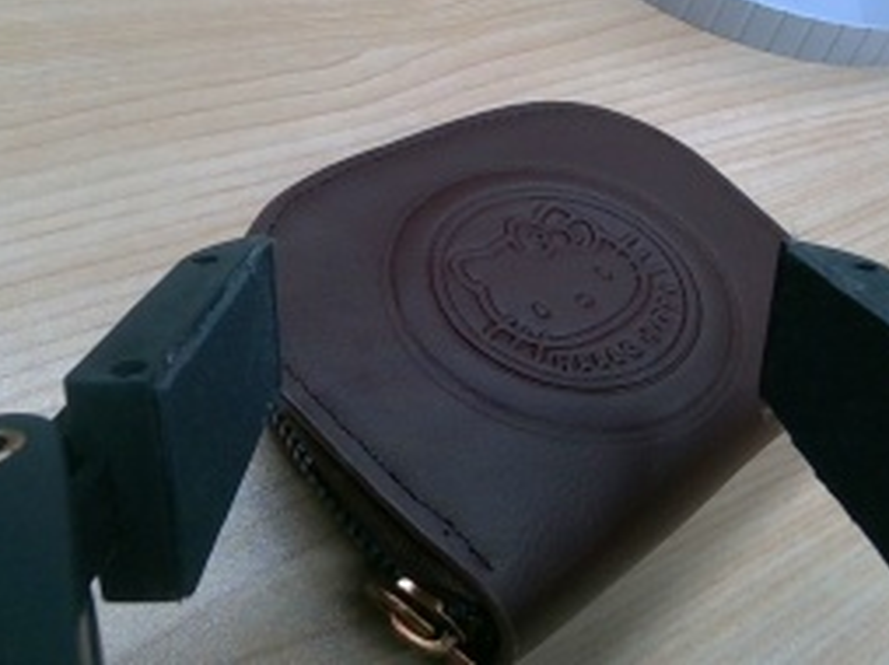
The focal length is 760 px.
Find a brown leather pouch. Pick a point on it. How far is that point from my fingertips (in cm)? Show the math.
Where the fingertips would meet: pixel (513, 296), depth ≈ 11.4 cm
Brown leather pouch: pixel (526, 260), depth ≈ 13.9 cm
Forward = object depth − fingertip depth = 13.9 − 11.4 = 2.5 cm
Right of the fingertips ≈ 0.5 cm
Down from the fingertips ≈ -0.5 cm
Straight-line distance = √(forward² + right² + down²) = √(2.5² + 0.5² + (-0.5)²) = 2.6 cm
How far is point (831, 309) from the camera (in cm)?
8.6
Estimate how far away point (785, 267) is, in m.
0.095
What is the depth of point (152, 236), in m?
0.163
